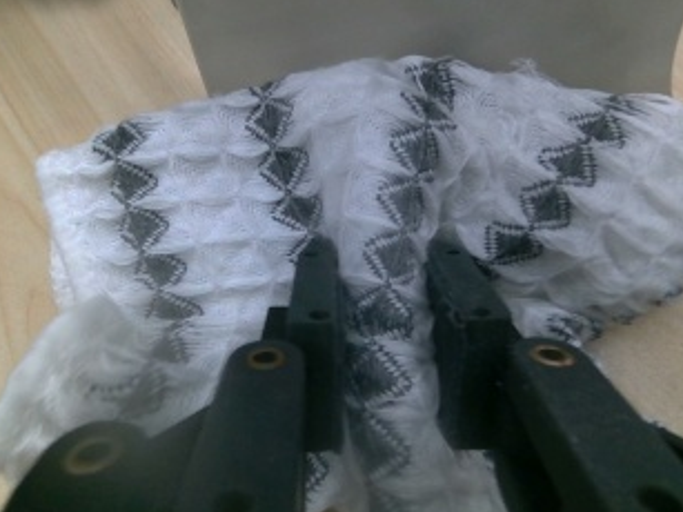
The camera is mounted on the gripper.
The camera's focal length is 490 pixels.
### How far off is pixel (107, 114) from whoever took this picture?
15.2 cm

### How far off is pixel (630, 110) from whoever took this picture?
9.4 cm

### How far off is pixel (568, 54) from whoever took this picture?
12.9 cm

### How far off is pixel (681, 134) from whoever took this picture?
9.0 cm

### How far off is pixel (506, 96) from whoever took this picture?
10.0 cm

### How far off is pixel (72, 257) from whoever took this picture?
9.7 cm

